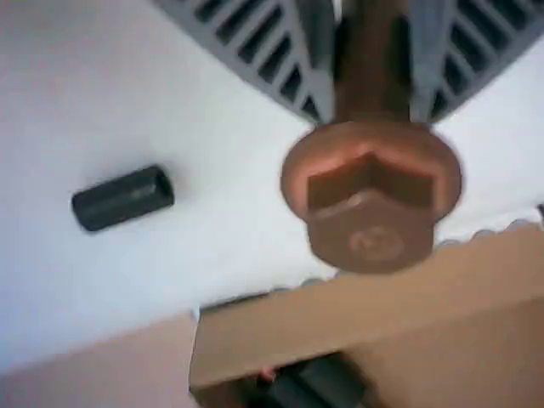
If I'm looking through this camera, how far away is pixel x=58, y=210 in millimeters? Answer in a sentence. It's 286 mm away.
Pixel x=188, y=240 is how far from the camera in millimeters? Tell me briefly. Maybe 286 mm.
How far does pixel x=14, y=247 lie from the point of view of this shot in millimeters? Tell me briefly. About 280 mm from the camera.
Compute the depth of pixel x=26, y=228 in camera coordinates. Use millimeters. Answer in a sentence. The camera is 283 mm from pixel x=26, y=228.
